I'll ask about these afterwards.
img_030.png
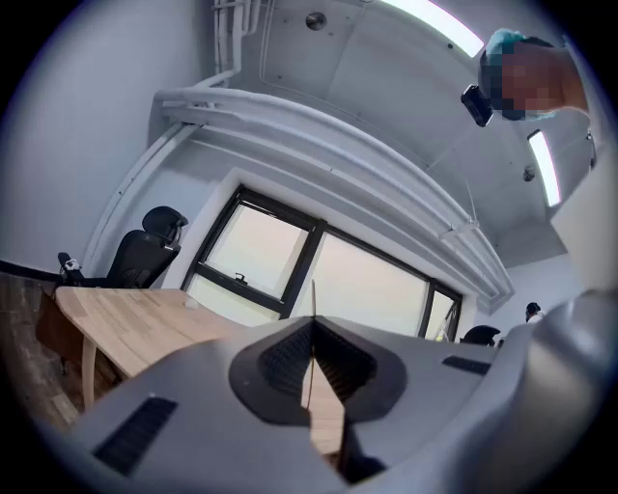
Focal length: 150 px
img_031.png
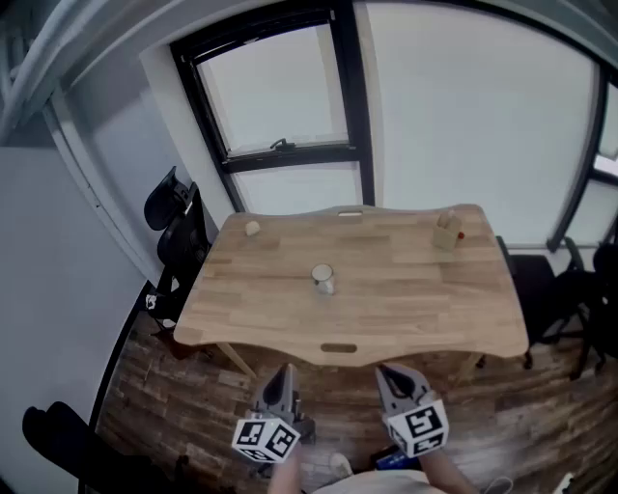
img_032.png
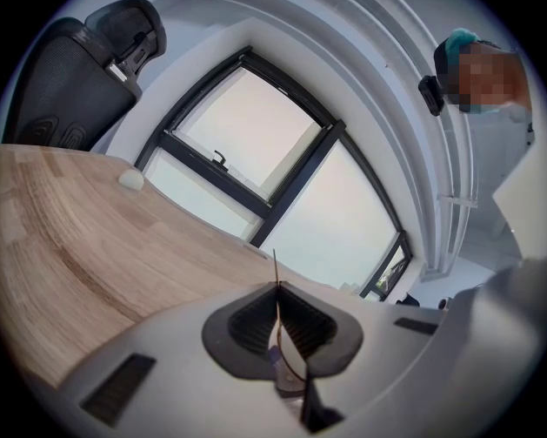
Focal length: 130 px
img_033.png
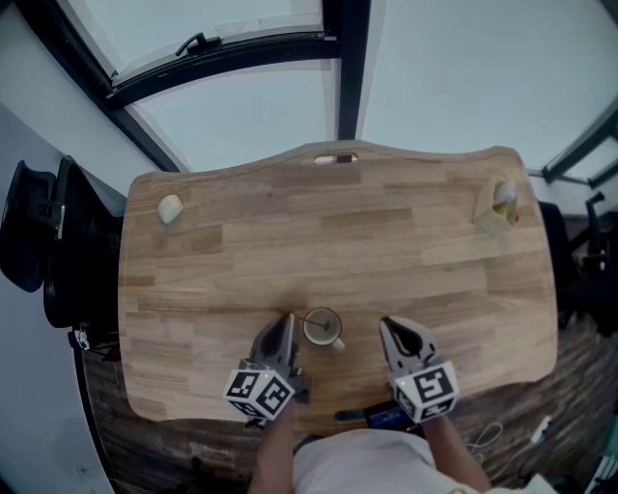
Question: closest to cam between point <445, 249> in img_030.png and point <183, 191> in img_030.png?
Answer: That would be point <183, 191> in img_030.png.

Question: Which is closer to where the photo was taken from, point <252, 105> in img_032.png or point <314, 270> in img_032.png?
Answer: That's point <252, 105> in img_032.png.

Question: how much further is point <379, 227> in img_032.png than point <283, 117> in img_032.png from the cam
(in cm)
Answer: Close to 49 centimeters.

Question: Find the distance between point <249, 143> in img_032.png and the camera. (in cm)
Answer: The camera is 74 centimeters from point <249, 143> in img_032.png.

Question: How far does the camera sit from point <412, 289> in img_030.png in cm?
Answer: Roughly 150 centimeters.

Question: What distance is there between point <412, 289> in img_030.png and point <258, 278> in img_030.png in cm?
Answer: About 172 centimeters.

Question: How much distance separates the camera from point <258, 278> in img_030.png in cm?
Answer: Roughly 119 centimeters.

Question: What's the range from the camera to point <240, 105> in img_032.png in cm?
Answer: I'd say 66 centimeters.

